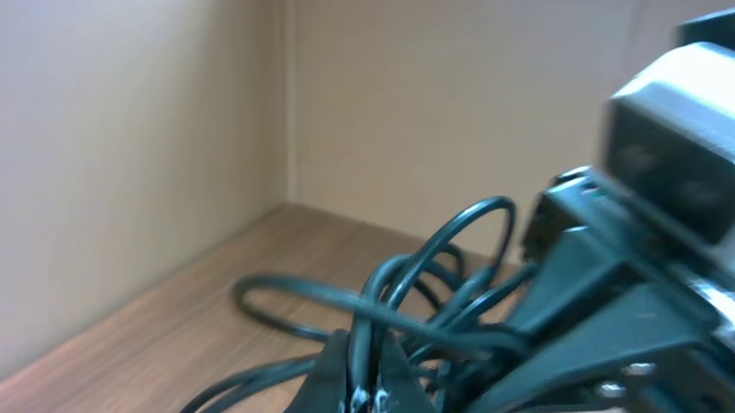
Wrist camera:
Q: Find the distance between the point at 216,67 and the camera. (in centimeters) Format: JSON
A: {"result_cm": 71.6}
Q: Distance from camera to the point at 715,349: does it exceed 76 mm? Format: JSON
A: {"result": true}
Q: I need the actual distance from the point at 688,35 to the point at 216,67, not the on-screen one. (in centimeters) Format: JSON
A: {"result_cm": 71.3}
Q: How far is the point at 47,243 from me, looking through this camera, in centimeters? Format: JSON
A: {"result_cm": 52.2}
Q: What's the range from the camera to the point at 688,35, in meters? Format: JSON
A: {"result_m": 0.162}
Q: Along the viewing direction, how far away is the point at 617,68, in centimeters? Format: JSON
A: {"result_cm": 62.8}
